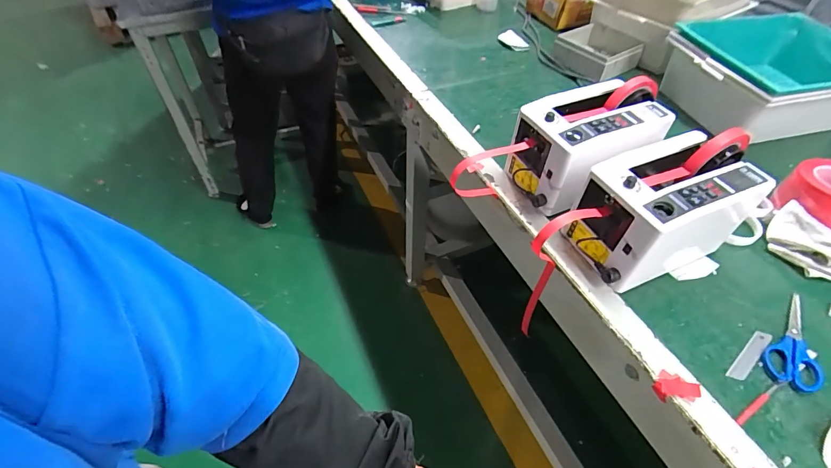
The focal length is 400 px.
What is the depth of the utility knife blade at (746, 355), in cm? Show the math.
Opposite edges: (766, 333), (733, 378)
True size across the view: about 7.3 cm
Size in pixels = sqrt((766 - 733)^2 + (378 - 333)^2) = 56 px
Distance = focal length * true size / size in pixels = 400 * 7.3 / 56 = 52.1 cm
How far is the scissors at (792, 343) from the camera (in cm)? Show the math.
Opposite edges: (792, 295), (821, 387)
True size across the view: about 13.0 cm
Size in pixels = sqrt((821 - 792)^2 + (387 - 295)^2) = 96 px
Distance = focal length * true size / size in pixels = 400 * 13.0 / 96 = 54.2 cm
